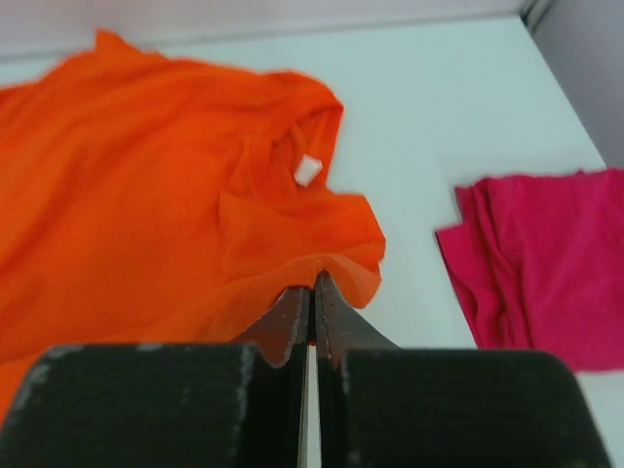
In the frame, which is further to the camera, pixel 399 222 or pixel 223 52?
pixel 223 52

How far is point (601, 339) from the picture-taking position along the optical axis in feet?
1.06

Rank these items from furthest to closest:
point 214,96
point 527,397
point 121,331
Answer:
point 214,96 → point 121,331 → point 527,397

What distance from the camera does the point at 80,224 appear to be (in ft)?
1.10

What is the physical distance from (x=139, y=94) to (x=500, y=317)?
42.1 centimetres

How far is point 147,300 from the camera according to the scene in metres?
0.32

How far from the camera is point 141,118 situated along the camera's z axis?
0.39 m

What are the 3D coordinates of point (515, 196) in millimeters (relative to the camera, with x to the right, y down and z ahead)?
(191, -39, 365)

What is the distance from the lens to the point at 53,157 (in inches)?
14.05

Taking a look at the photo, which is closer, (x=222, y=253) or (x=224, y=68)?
(x=222, y=253)

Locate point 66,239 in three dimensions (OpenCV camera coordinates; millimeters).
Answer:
(-217, 2, 328)

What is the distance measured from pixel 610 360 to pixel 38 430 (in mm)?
411

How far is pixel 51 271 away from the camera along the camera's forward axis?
0.32m

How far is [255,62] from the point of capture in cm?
45.0

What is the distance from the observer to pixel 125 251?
33.2 centimetres

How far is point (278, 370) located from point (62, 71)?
0.49 m

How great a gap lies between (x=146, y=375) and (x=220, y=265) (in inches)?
12.22
